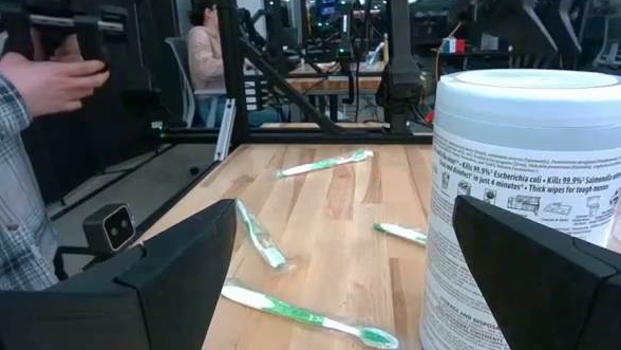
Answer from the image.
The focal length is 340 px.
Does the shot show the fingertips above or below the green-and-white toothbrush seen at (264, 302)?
above

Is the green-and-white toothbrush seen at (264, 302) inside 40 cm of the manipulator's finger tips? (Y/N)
Y

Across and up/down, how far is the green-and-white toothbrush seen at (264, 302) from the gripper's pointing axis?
left: 6.4 cm, down: 18.4 cm

